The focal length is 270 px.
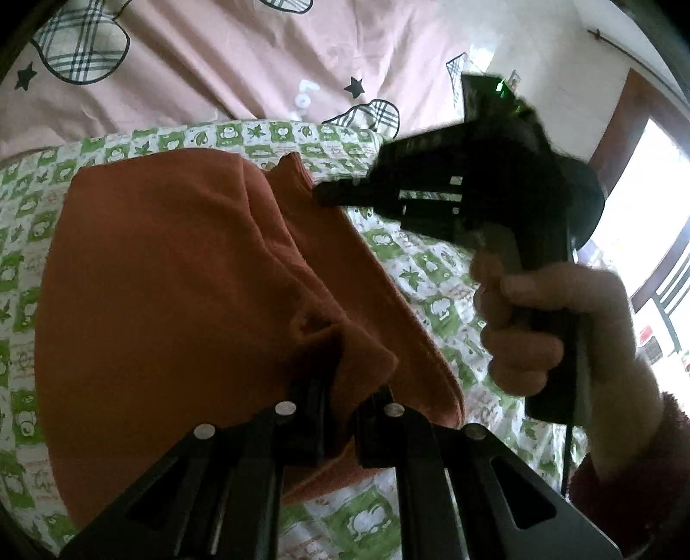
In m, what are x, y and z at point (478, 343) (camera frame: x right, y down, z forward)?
(0.126, 0.050, 0.216)

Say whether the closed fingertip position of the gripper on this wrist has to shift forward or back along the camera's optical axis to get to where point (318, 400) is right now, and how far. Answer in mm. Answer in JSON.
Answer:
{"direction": "back", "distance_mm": 44}

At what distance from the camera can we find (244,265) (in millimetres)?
150

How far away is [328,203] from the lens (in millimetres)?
181

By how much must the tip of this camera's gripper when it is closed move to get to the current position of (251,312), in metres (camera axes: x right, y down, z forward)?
(-0.047, -0.022, 0.007)

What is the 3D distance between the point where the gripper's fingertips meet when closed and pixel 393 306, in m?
0.064

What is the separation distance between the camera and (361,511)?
0.356 ft

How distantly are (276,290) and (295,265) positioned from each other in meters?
0.024

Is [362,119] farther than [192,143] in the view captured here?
Yes

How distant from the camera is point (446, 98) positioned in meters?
0.516

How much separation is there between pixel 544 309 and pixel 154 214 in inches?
9.15

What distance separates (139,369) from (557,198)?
0.210 m

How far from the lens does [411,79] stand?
0.426m

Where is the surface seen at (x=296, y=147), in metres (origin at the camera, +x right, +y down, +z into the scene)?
(-0.063, -0.206, 0.343)

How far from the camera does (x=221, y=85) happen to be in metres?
0.273

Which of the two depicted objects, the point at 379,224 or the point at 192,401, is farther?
the point at 379,224

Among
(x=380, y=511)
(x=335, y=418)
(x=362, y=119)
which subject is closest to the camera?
(x=335, y=418)

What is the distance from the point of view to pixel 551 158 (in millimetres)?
77

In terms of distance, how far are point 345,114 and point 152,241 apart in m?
0.427

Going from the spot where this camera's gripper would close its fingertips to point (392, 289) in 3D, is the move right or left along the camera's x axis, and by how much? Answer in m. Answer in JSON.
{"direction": "right", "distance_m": 0.037}

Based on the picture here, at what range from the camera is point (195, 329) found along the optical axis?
0.123 m

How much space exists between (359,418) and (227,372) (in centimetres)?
7.1

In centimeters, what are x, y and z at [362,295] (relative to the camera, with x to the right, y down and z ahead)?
(1.5, 0.4, 18.2)

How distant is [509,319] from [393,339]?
7.6cm

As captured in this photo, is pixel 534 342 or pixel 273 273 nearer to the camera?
pixel 534 342

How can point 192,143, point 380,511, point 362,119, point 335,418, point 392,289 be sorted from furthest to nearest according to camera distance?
point 362,119 > point 192,143 > point 392,289 > point 380,511 > point 335,418

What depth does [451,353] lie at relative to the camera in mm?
201
